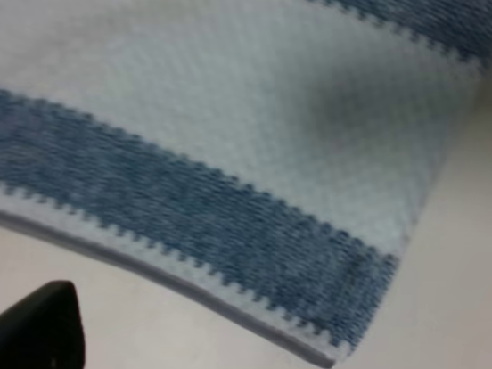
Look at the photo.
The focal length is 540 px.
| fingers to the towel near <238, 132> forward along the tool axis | 137 millimeters |
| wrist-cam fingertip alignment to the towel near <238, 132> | 22 millimeters to the left; 0 millimeters up |
